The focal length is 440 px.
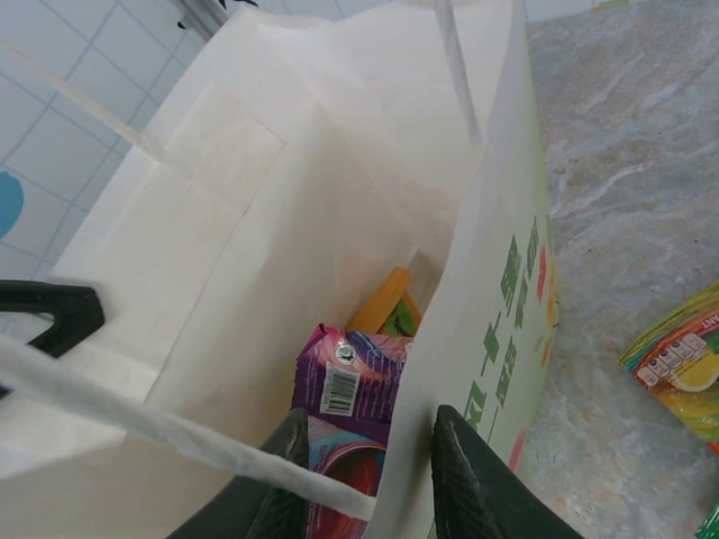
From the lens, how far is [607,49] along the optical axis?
41.5cm

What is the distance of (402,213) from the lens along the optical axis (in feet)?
0.888

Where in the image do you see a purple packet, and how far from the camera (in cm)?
(344, 376), 21.1 cm

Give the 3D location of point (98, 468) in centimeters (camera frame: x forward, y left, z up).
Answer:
(16.2, 9.9, -7.4)

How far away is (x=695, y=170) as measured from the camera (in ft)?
1.079

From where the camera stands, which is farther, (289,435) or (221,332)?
(221,332)

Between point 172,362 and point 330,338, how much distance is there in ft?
0.240

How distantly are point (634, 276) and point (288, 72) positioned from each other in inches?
10.91

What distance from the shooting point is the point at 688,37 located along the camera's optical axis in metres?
0.382

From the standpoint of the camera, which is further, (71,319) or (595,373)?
(595,373)

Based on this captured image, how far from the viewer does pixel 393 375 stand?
8.30 inches

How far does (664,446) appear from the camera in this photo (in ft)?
0.874

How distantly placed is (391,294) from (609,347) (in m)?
0.160

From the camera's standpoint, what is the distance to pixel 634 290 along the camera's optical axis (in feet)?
1.025

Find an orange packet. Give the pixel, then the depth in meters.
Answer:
[385, 302], 0.275 meters

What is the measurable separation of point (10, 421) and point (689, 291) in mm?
373

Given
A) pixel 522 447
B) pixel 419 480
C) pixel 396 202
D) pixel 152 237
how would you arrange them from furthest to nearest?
pixel 522 447
pixel 396 202
pixel 152 237
pixel 419 480

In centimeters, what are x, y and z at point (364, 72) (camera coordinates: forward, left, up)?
(18.0, 0.0, 8.1)

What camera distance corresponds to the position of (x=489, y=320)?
0.133 m
